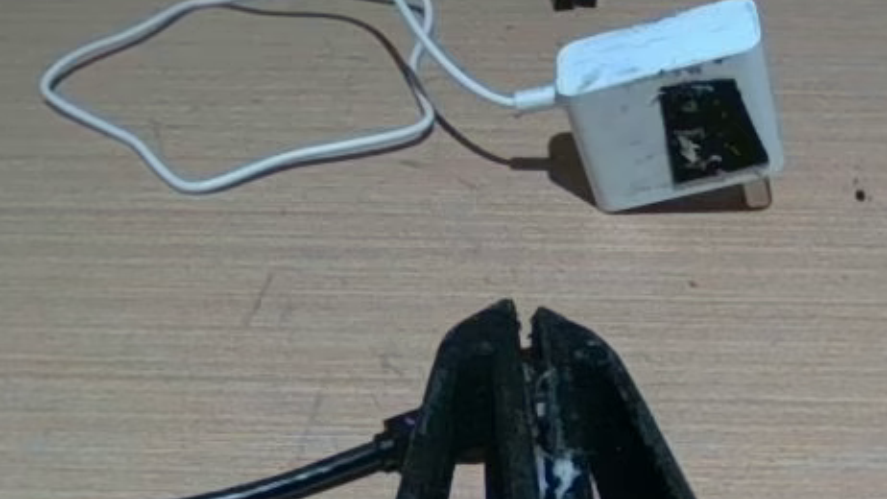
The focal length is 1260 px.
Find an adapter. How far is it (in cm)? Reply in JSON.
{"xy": [667, 81], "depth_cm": 36.0}
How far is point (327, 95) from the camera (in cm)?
44.2
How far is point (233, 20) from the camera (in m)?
0.476
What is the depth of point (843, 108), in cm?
43.7
